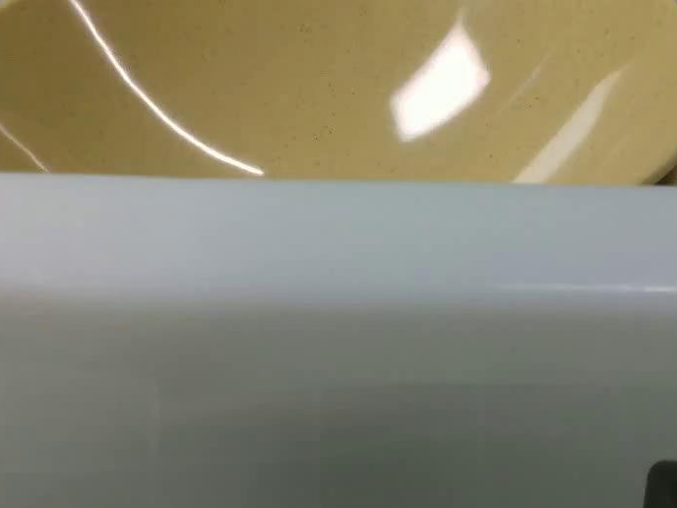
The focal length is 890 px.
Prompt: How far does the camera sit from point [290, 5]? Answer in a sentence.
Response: The distance between the lens and point [290, 5] is 0.335m.

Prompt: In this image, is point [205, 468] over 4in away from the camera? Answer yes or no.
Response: yes

